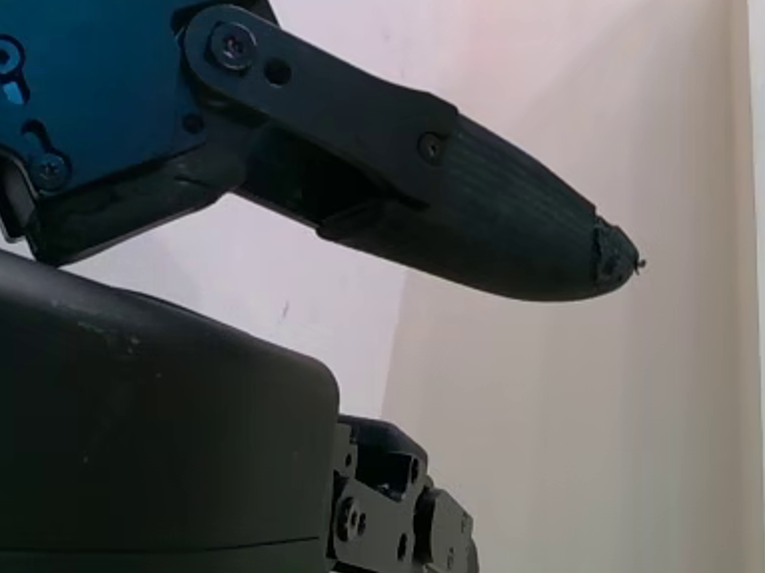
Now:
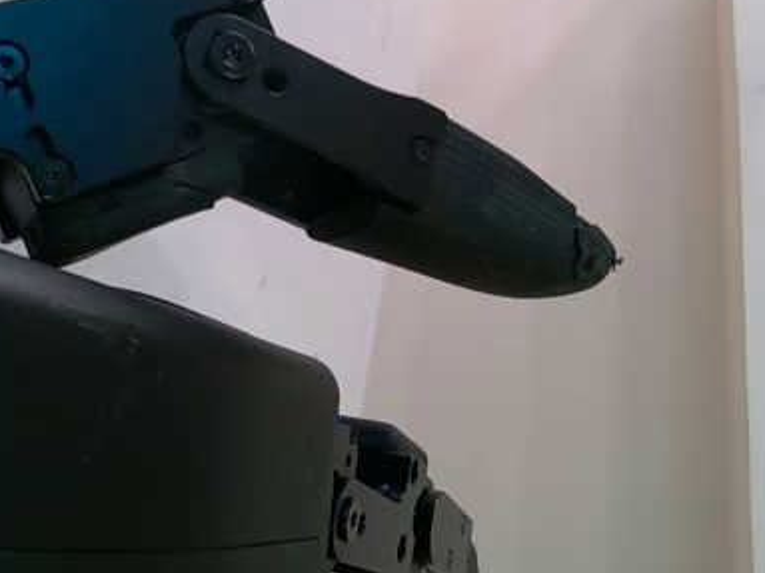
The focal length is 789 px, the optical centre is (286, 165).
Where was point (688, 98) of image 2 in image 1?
[705, 122]
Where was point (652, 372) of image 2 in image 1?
[671, 394]
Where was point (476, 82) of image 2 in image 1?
[494, 105]
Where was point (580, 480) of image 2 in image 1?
[601, 500]
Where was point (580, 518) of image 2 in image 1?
[601, 538]
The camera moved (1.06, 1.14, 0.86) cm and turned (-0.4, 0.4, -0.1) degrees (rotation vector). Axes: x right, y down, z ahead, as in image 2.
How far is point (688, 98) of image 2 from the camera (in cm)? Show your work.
In image 1: (705, 122)
Lens distortion: small
With the camera's turn undone = (705, 122) rotated by (0.4, -0.4, 0.1) degrees = (698, 117)
Shift in y = 117 - 98 = 19 px
Pixels from centre = 117 - 165 = -48 px
Depth = (focal length * move down - pixels from centre * move ahead) / shift = (789 * 1.14 - (-48) * 0.86) / 19 = (899.46 - (-41.28)) / 19 = 940.74 / 19 = 49.5 cm
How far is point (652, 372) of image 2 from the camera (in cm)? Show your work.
In image 1: (671, 394)
Lens distortion: small
With the camera's turn undone = (671, 394) rotated by (0.4, -0.4, 0.1) degrees = (663, 388)
Shift in y = 388 - 372 = 16 px
Pixels from centre = 388 - 165 = 223 px
Depth = (focal length * move down - pixels from centre * move ahead) / shift = (789 * 1.14 - 223 * 0.86) / 16 = (899.46 - 191.78) / 16 = 707.68 / 16 = 44.2 cm
